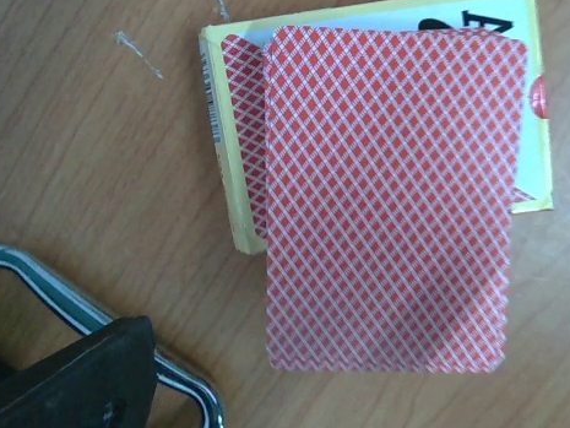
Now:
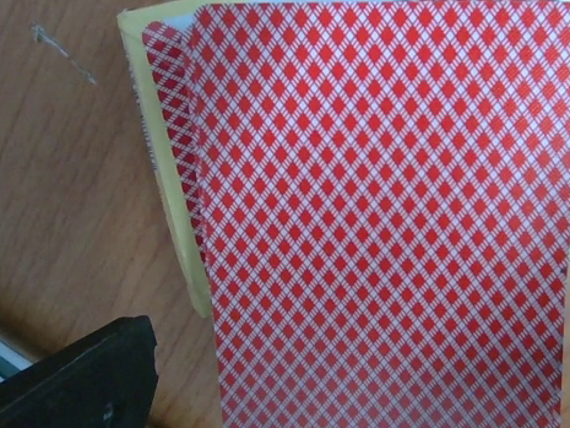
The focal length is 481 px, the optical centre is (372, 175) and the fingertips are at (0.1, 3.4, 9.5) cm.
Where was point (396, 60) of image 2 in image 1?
[407, 69]
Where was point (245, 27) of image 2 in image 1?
[309, 42]
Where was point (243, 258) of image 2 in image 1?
[293, 200]
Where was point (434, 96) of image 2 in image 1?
[430, 93]
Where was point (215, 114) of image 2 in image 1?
[283, 99]
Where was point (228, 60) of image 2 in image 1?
[295, 63]
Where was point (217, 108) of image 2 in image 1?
[285, 95]
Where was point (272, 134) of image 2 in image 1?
[322, 114]
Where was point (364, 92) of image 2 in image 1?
[385, 89]
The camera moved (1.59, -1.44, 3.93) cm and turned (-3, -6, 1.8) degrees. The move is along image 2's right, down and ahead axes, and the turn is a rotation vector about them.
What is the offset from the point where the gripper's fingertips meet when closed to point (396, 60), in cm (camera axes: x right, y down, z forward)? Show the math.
Same point in image 1: (407, 69)
Lens distortion: small
Corrected for the turn = (407, 69) rotated by (3, 6, -1.8) degrees = (455, 39)
Shift in x = 455 − 396 = 59 px
Pixels from centre = 455 − 372 = 83 px
Depth = (focal length × move right − pixels from centre × move ahead) / shift = (481 × 1.59 − 83 × 3.93) / 59 = (764.79 − 326.19) / 59 = 438.6 / 59 = 7.4 cm
Right of the camera = (x − centre x) × depth / focal length = (396 − 372) × 7.4 / 481 = 0.4 cm
Down from the camera = (y − centre y) × depth / focal length = (60 − 175) × 7.4 / 481 = -1.8 cm
Offset = (right, down, depth) − fingertips = (0.4, -1.8, 7.4) − (0.1, 3.4, 9.5) = (0.3, -5.2, -2.1) cm
Would closing now pinch that exact spot? no
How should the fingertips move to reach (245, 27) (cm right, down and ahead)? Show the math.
Same point in image 1: (309, 42)
Lens distortion: small
Corrected for the turn = (309, 42) rotated by (3, 6, -1.8) degrees = (355, 17)
Shift in x = 355 − 245 = 110 px
Pixels from centre = 355 − 372 = -17 px
Depth = (focal length × move right − pixels from centre × move ahead) / shift = (481 × 1.59 − (-17) × 3.93) / 110 = (764.79 − (-66.81)) / 110 = 831.6 / 110 = 7.6 cm
Right of the camera = (x − centre x) × depth / focal length = (245 − 372) × 7.6 / 481 = -2.0 cm
Down from the camera = (y − centre y) × depth / focal length = (27 − 175) × 7.6 / 481 = -2.3 cm
Offset = (right, down, depth) − fingertips = (-2.0, -2.3, 7.6) − (0.1, 3.4, 9.5) = (-2.1, -5.7, -1.9) cm
Would closing now pinch that exact spot? no
